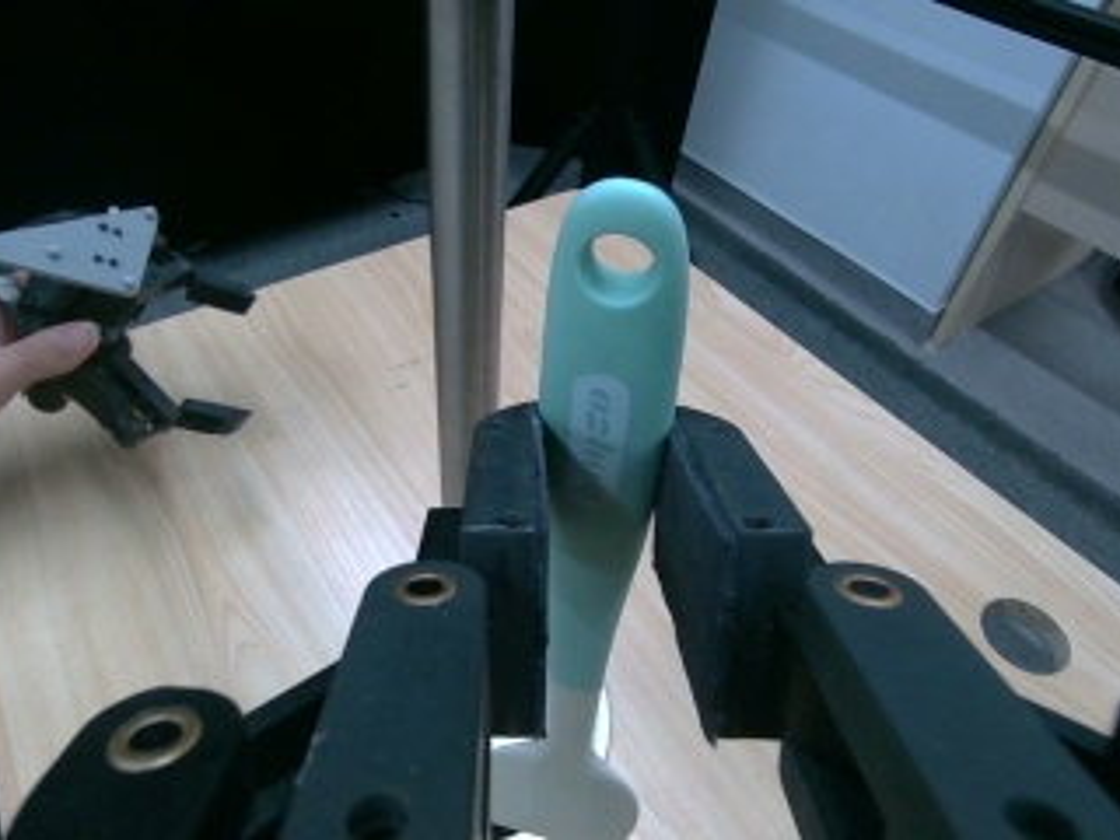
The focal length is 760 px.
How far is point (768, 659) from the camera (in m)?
0.078
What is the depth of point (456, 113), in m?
0.170
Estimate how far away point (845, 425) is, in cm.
55.6
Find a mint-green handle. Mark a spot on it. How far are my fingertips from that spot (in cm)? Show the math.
Where the fingertips would meet: pixel (593, 478), depth ≈ 11.2 cm
Mint-green handle: pixel (614, 309), depth ≈ 8.9 cm
Forward = object depth − fingertip depth = 8.9 − 11.2 = -2.3 cm
Right of the fingertips ≈ 0.1 cm
Down from the fingertips ≈ -2.1 cm
Straight-line distance = √(forward² + right² + down²) = √((-2.3)² + 0.1² + (-2.1)²) = 3.1 cm
